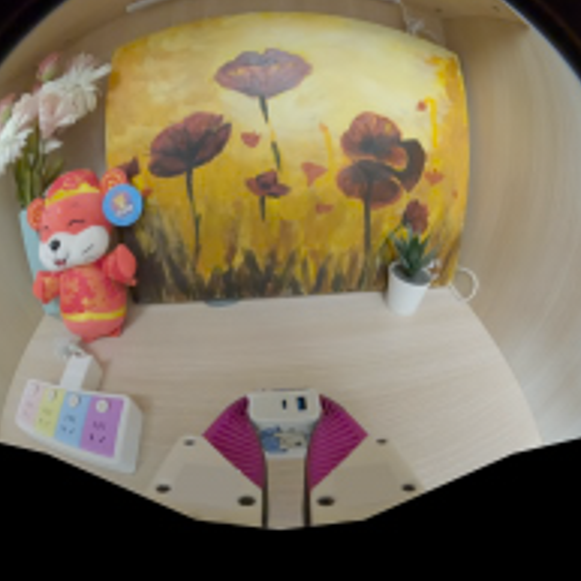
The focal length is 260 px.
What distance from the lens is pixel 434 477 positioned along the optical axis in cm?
16.5

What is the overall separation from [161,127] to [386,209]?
29.8 cm

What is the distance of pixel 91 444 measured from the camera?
15.0 centimetres

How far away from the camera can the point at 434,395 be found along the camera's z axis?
0.779 feet

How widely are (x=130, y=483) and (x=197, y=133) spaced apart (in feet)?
1.230

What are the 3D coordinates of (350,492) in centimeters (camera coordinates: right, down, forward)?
(2.1, 6.6, 6.6)

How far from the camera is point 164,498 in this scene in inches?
2.21

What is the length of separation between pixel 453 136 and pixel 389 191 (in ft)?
0.453

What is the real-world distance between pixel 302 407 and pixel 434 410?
19.0 centimetres

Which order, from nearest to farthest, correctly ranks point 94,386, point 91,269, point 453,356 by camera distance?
point 94,386
point 91,269
point 453,356

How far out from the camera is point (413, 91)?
0.763 feet

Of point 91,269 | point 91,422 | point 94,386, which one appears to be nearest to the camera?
point 91,422

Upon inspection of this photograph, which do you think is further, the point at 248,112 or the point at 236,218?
the point at 236,218

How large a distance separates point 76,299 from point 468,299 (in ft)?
1.814

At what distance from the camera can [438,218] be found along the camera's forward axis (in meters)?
0.321

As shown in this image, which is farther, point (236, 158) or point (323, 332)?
point (323, 332)

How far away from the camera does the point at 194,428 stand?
0.707 feet

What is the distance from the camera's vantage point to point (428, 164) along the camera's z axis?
0.929ft

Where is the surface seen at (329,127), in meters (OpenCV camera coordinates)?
(0.047, -0.187, 0.259)

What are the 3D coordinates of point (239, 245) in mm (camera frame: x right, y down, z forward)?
(-63, -56, 318)

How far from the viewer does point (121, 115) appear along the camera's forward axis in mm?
220

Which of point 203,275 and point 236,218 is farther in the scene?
point 203,275

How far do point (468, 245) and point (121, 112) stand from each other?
20.64 inches
